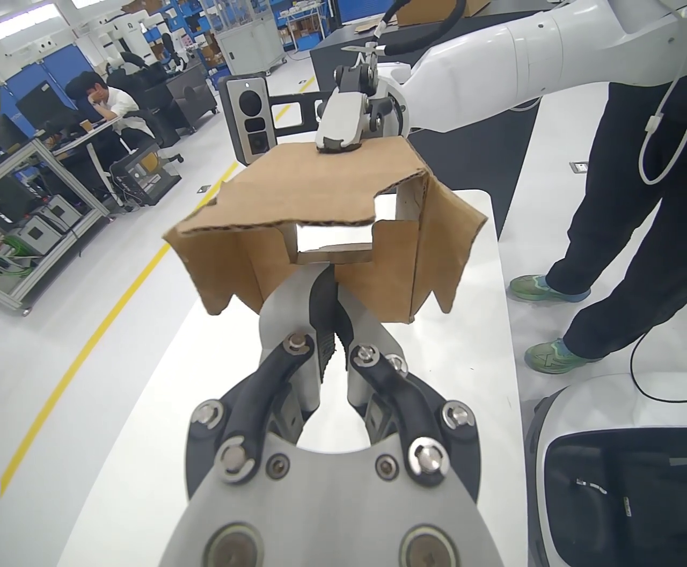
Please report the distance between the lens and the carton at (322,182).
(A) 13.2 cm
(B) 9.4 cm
B
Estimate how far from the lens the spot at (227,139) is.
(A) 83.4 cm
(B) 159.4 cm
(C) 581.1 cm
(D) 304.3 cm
D
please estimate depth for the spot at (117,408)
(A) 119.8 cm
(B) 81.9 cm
A
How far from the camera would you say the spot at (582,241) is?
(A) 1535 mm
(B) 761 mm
B
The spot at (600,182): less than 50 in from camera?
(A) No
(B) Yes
B
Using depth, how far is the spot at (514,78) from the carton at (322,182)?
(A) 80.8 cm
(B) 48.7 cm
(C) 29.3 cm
C
